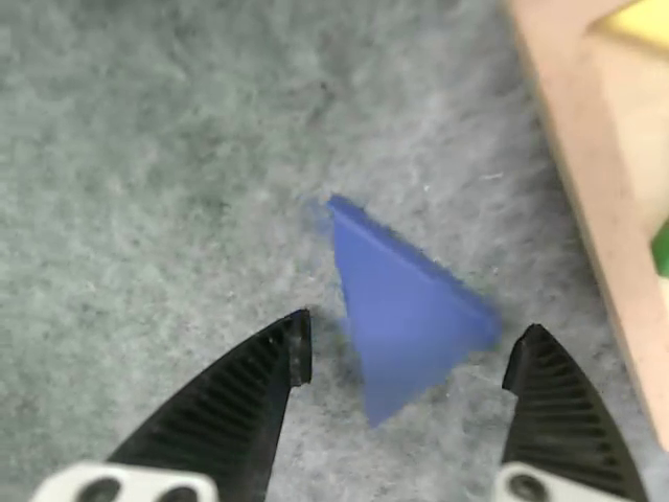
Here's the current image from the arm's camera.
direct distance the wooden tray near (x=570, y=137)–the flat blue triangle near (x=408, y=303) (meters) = 0.053
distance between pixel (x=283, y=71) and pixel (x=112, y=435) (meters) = 0.123
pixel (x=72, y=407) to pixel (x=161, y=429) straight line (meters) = 0.080
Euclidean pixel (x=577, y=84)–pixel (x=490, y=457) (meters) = 0.110
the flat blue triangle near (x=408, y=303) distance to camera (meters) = 0.120
